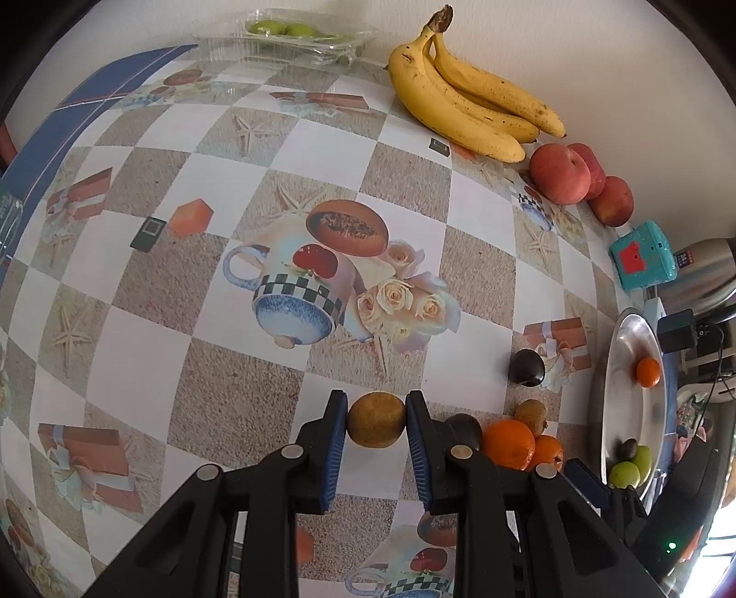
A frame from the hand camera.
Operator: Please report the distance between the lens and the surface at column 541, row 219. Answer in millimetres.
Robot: I'd estimate 234 millimetres.
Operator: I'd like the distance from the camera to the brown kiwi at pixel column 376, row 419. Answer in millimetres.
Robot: Somewhere near 110 millimetres.
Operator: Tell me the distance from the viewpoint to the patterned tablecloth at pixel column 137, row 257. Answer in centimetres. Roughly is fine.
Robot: Maybe 13 centimetres.
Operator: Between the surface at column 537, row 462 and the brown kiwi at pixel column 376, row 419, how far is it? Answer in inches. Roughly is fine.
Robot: Looks like 5 inches.
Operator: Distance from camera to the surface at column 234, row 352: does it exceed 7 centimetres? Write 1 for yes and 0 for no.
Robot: 1
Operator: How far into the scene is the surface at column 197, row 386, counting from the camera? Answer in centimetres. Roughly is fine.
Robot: I'd say 13 centimetres.
